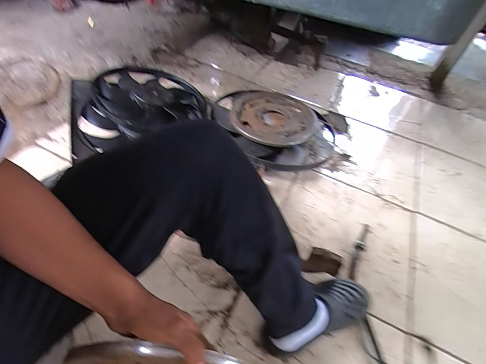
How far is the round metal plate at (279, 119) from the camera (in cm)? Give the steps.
Endpoints: (230, 109), (315, 131)
Actual size ≈ 31.2 cm
Size in the image = √((315 - 230)² + (131 - 109)²) = 88 px
Focal length ≈ 270 px
Distance from the camera = focal length · actual size / size in the image = 270 · 31.2 / 88 = 95.7 cm
